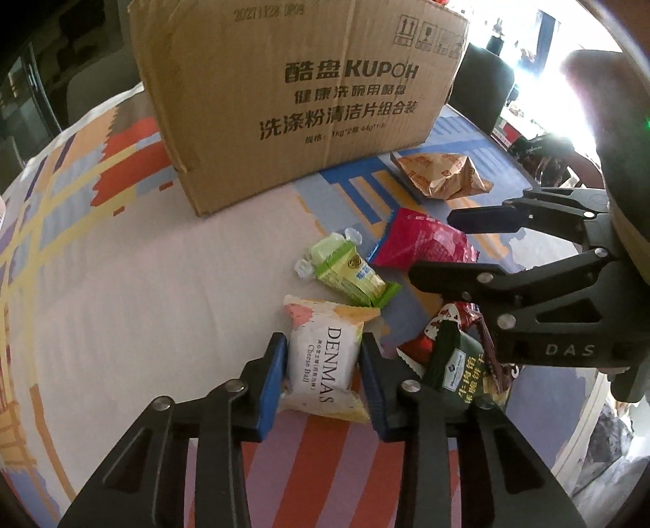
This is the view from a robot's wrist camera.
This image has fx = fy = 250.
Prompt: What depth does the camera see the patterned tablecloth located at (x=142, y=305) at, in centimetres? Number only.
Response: 12.9

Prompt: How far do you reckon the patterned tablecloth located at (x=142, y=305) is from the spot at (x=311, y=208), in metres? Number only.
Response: 0.133

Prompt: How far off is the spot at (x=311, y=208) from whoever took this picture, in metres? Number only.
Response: 0.171

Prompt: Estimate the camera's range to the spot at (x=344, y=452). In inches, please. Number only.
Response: 4.2

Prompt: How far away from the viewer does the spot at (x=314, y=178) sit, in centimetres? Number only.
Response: 18.3

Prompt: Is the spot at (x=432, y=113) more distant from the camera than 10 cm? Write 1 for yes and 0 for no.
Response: 1

